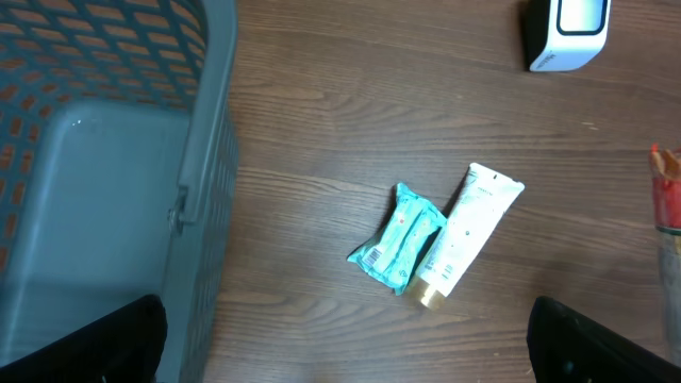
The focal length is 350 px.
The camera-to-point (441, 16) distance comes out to 527mm.
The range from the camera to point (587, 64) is 541mm.
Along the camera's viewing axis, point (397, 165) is 489mm out.
